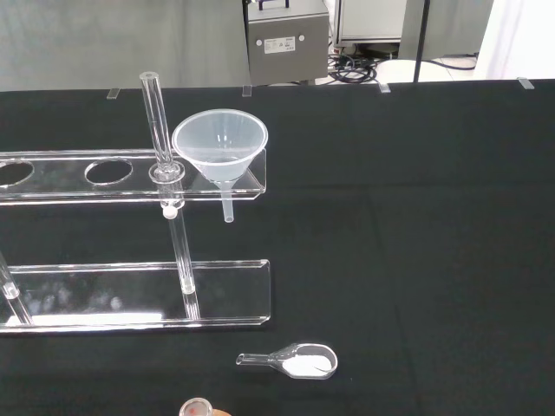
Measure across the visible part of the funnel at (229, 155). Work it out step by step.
Actual span ≈ 7.6 cm
Opposite edges: (202, 175), (266, 129)
Apparent span = √((266 − 202)² + (175 − 129)²) = 79 px
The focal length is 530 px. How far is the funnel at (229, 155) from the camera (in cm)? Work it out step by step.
Depth = focal length × actual span / apparent span = 530 × 7.6 / 79 = 51.0 cm
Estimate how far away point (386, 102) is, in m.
1.01
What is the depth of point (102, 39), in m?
1.66
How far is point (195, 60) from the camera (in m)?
1.75
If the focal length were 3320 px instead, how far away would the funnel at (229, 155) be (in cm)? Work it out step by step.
Depth = focal length × actual span / apparent span = 3320 × 7.6 / 79 = 319.4 cm
